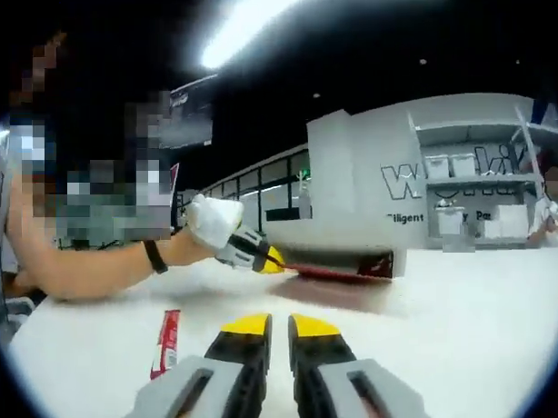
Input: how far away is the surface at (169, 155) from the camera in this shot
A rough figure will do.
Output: Somewhere near 69 cm.
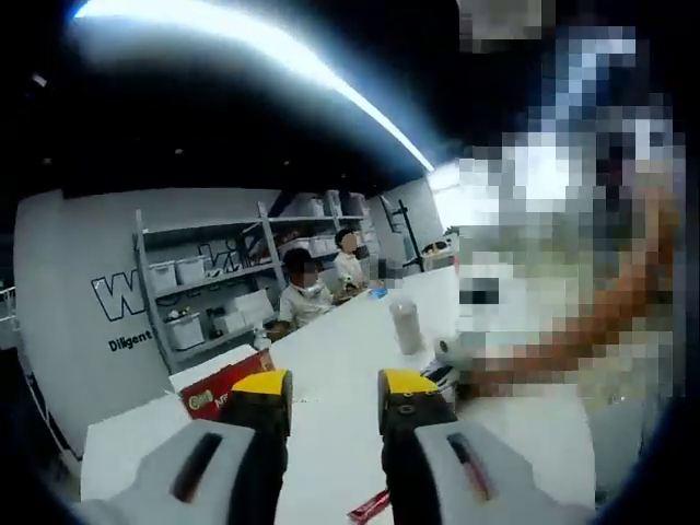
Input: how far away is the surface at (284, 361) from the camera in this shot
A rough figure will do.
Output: Somewhere near 84 cm.
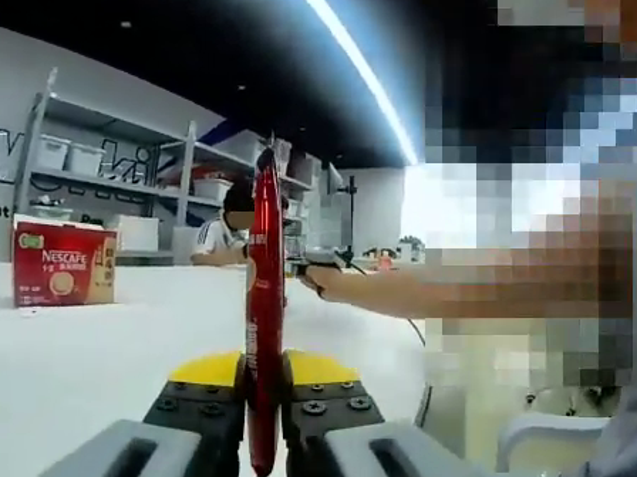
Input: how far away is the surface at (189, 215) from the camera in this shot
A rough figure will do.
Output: Somewhere near 323 cm.
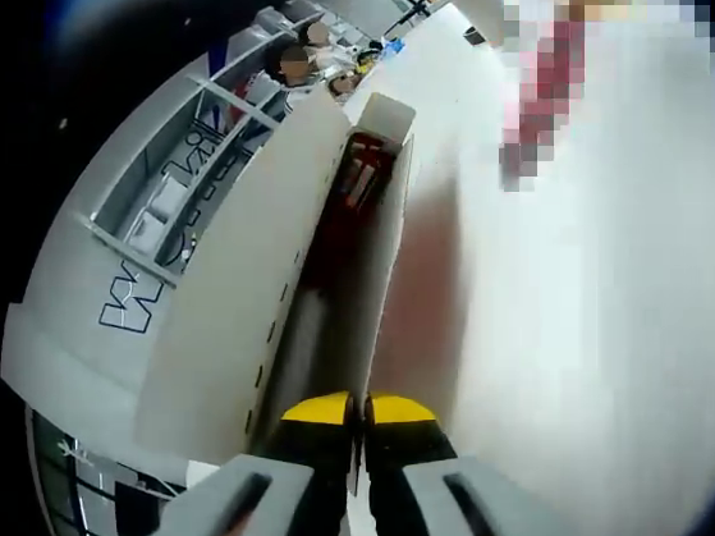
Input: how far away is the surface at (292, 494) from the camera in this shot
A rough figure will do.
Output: Somewhere near 4 cm.
